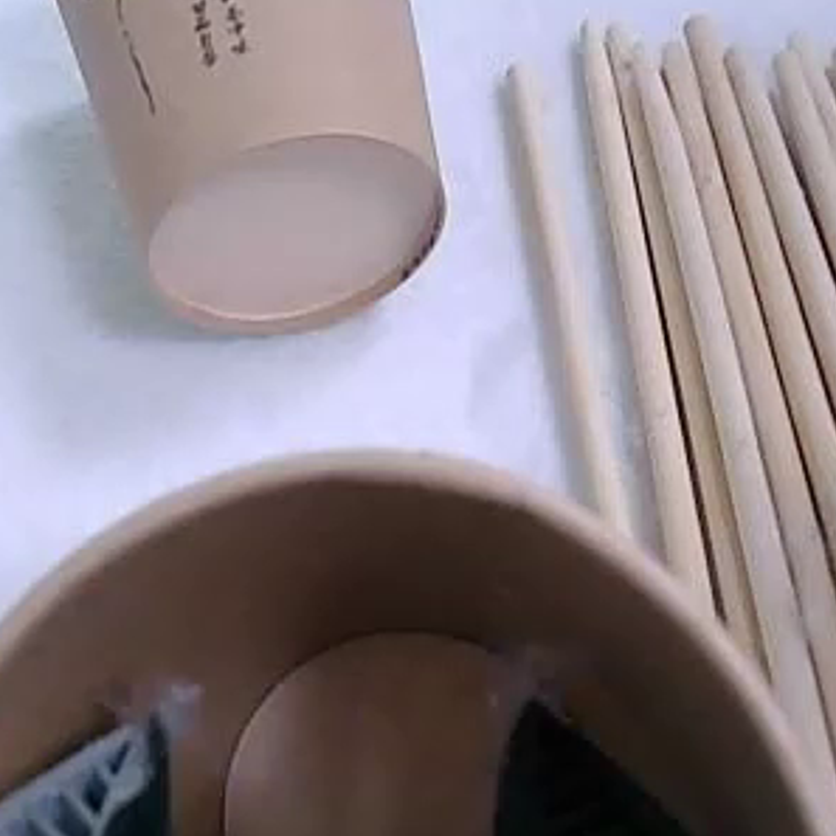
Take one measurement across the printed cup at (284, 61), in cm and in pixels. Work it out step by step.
True span ≈ 5.8 cm
Opposite edges: (87, 92), (415, 42)
Span in pixels = √((415 − 87)² + (92 − 42)²) = 332 px
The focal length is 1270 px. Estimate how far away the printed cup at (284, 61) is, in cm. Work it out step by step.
Depth = focal length × true span / span in pixels = 1270 × 5.8 / 332 = 22.2 cm
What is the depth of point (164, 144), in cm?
20.5
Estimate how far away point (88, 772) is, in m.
0.119
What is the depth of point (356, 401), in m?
0.229
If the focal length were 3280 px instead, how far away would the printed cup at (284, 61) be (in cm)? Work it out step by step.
Depth = focal length × true span / span in pixels = 3280 × 5.8 / 332 = 57.3 cm
